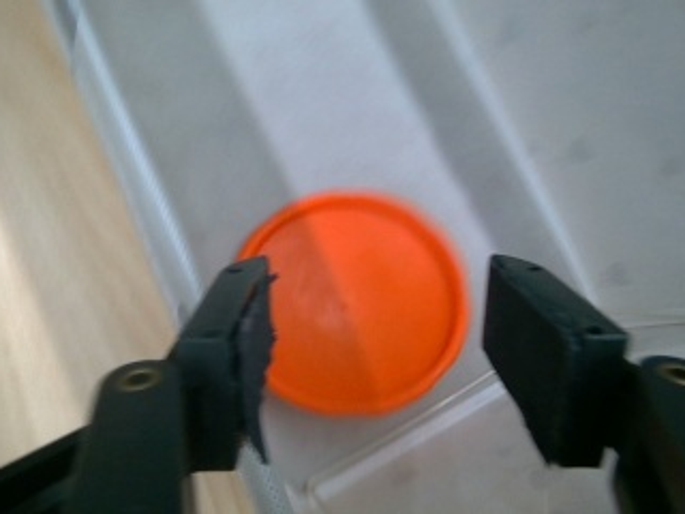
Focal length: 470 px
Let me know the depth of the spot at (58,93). 12.1 in
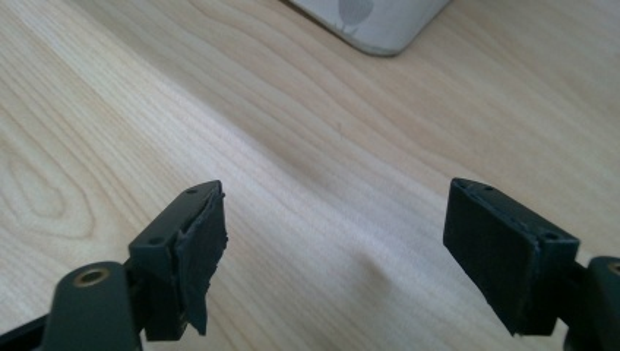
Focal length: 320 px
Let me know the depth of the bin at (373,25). 6.2 in
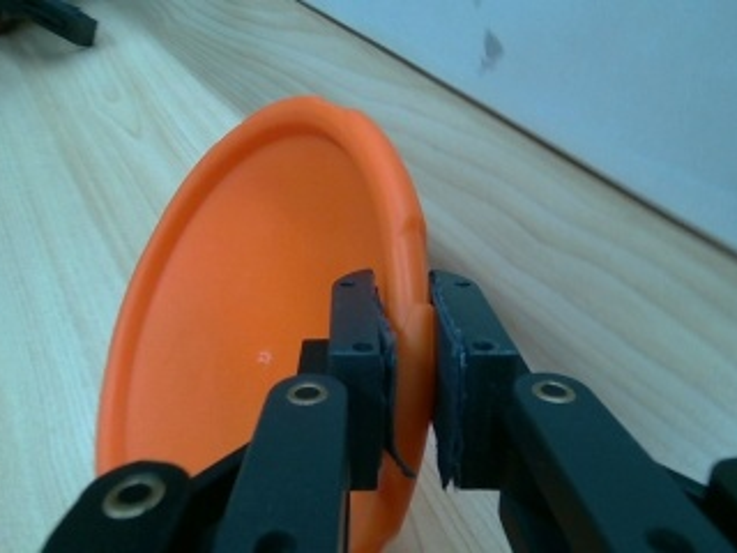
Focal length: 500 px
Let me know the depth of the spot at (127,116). 11.7 in
